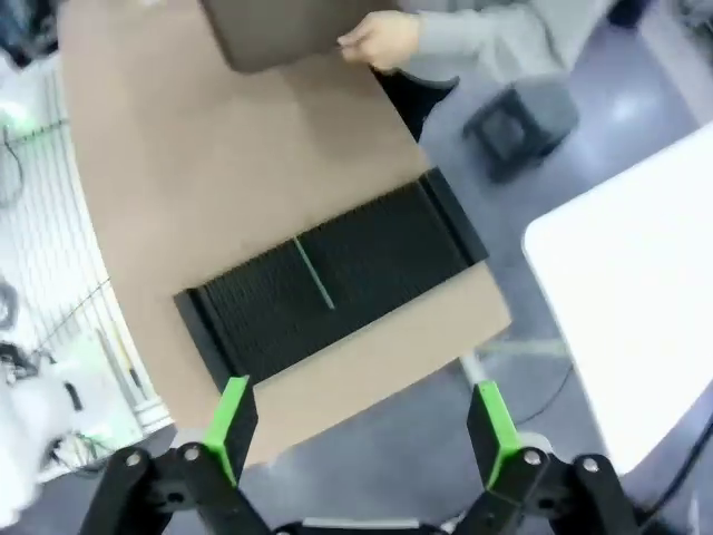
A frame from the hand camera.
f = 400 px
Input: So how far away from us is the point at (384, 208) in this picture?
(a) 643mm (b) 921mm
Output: a
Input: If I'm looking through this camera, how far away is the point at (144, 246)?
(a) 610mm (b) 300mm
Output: a
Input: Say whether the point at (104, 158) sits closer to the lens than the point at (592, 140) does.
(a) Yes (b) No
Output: a
